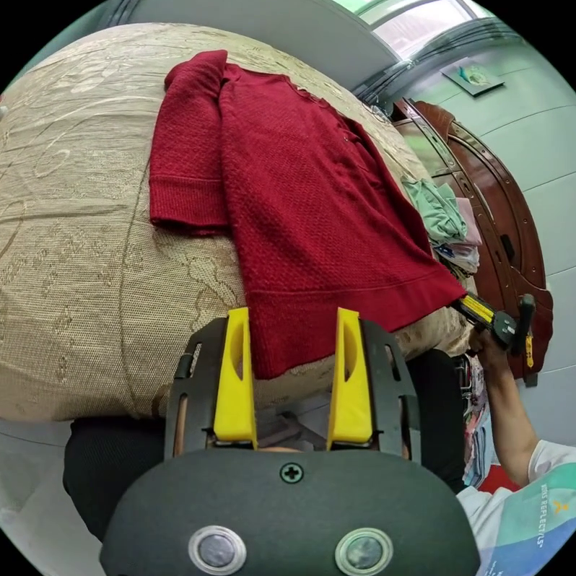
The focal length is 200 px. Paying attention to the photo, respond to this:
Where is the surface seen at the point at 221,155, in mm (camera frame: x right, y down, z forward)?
(-82, -166, 220)

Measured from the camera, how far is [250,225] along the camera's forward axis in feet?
0.66

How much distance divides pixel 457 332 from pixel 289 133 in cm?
92.2

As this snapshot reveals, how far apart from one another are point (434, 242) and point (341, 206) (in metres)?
0.65

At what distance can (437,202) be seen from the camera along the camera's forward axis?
71.8cm

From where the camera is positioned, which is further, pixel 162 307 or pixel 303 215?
pixel 303 215

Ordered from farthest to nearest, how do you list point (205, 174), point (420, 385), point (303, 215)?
point (420, 385) → point (303, 215) → point (205, 174)

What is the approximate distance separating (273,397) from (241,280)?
0.13 meters

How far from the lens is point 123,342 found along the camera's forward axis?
124 mm

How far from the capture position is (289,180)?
0.931 feet

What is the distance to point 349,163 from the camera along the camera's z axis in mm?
433

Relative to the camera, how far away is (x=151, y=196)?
160mm

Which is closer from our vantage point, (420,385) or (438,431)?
(438,431)

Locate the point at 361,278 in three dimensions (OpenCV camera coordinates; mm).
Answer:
(106, -15, 285)

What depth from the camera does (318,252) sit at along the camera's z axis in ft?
0.83

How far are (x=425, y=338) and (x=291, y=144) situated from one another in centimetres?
51.1

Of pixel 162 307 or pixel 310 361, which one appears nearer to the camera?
pixel 162 307

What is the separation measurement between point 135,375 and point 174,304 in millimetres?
68

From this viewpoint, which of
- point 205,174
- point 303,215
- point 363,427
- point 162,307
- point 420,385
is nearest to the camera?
point 363,427

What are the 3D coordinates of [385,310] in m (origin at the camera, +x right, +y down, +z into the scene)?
(0.148, 0.031, 0.288)

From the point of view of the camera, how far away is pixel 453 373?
16.62 inches

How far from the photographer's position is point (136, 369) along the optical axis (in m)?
0.13

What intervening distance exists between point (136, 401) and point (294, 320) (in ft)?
0.55
